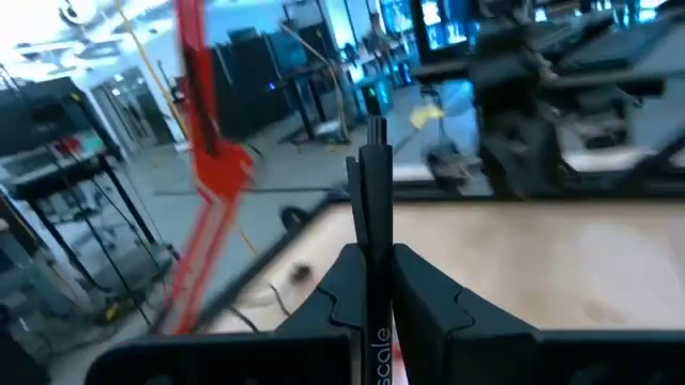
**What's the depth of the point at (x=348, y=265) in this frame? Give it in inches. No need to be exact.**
Somewhere near 3in.

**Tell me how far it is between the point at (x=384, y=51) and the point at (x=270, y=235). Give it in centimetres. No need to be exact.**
The distance is about 327cm.

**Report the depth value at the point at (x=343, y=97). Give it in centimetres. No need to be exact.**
Its depth is about 482cm.

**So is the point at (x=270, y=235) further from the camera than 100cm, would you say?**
Yes.

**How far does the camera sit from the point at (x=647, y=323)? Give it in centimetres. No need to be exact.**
Approximately 31cm.

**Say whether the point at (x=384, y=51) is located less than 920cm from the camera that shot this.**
Yes.

